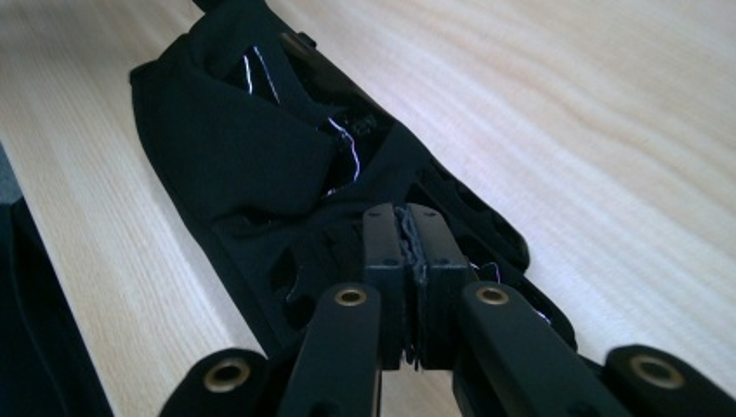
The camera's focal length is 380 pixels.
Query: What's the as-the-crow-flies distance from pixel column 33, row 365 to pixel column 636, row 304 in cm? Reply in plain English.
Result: Going straight from pixel column 33, row 365 to pixel column 636, row 304 covers 26.3 cm.
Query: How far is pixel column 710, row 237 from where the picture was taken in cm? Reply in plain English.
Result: In this image, the depth of pixel column 710, row 237 is roughly 14.6 cm.
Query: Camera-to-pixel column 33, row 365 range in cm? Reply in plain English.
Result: Measured from the camera, pixel column 33, row 365 is 17.7 cm away.
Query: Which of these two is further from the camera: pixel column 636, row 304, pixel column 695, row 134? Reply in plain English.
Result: Between pixel column 636, row 304 and pixel column 695, row 134, the more distant from the lens is pixel column 695, row 134.
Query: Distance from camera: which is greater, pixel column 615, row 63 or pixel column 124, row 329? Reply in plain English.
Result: Ranking pixel column 615, row 63 and pixel column 124, row 329 by depth, the farther comes out as pixel column 615, row 63.
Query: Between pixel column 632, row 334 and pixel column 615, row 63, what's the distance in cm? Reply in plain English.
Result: distance from pixel column 632, row 334 to pixel column 615, row 63 is roughly 12.7 cm
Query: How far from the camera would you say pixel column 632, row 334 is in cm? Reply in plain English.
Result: Pixel column 632, row 334 has a depth from the camera of 13.6 cm.
